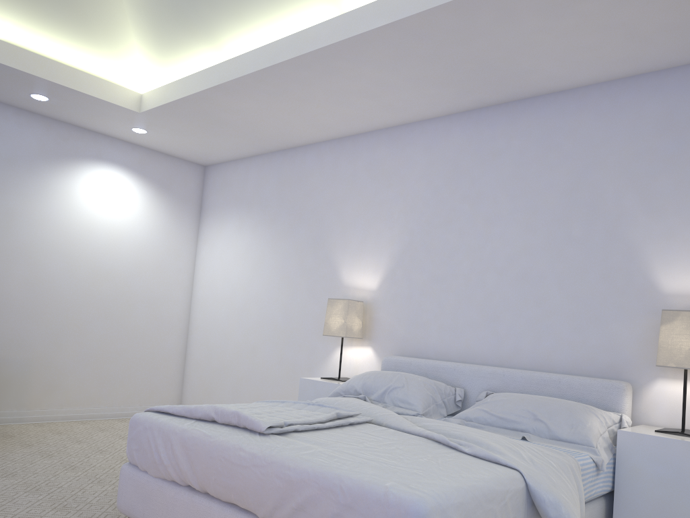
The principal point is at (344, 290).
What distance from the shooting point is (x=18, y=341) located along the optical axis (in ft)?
15.7

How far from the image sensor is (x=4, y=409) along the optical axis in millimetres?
4704

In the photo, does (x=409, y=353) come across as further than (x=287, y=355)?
No

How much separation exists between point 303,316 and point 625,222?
253 cm

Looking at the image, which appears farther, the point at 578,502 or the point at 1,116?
the point at 1,116

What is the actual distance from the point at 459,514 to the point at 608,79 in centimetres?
274

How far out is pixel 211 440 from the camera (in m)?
2.28

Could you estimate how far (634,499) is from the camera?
271cm

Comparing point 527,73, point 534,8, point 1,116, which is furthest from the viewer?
point 1,116

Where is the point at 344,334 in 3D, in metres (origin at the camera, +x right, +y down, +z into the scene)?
(0.00, 0.30, 4.20)

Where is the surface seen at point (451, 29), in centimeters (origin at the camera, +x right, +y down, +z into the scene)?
(53, -131, 299)

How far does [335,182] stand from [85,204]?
2205mm

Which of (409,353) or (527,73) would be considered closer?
(527,73)

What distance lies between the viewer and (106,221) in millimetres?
5296

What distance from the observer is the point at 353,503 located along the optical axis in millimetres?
1774

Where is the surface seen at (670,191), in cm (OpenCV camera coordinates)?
(171, -52, 313)

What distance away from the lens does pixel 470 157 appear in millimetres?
3973

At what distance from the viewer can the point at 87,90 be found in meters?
4.31

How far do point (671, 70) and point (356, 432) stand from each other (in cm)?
255

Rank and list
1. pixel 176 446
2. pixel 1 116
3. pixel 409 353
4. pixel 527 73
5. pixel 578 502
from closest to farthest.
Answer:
pixel 578 502 → pixel 176 446 → pixel 527 73 → pixel 409 353 → pixel 1 116

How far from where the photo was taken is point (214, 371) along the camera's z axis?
5584mm

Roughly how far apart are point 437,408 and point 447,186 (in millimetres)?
1521

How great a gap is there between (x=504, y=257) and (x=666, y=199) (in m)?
0.95
